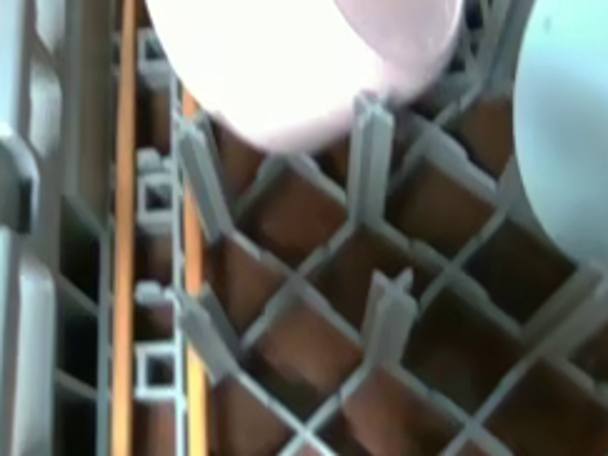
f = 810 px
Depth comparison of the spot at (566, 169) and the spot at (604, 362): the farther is the spot at (604, 362).
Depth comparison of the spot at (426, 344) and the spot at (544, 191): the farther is the spot at (426, 344).
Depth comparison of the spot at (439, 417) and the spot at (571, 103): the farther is the spot at (439, 417).
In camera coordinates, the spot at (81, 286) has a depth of 11.4 inches.
